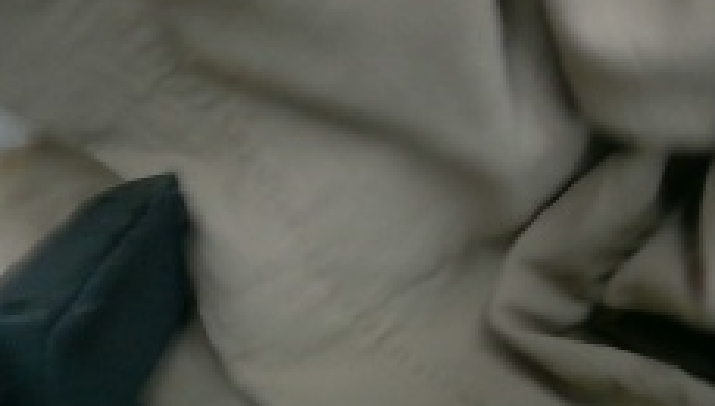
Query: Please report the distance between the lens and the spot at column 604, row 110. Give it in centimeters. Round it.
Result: 8
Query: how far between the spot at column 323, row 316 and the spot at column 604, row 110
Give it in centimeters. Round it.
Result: 5
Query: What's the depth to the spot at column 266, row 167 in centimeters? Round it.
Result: 9
